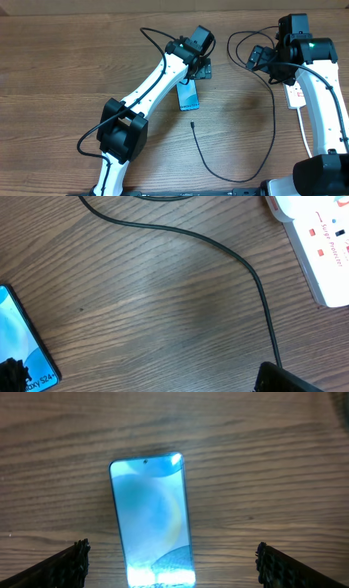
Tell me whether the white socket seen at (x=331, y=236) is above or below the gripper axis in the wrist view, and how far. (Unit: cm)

Target offset 1.9 centimeters up.

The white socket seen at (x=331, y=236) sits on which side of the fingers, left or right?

Right for the white socket seen at (x=331, y=236).

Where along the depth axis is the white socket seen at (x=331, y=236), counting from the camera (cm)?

The white socket seen at (x=331, y=236) sits about 23.6 centimeters away.

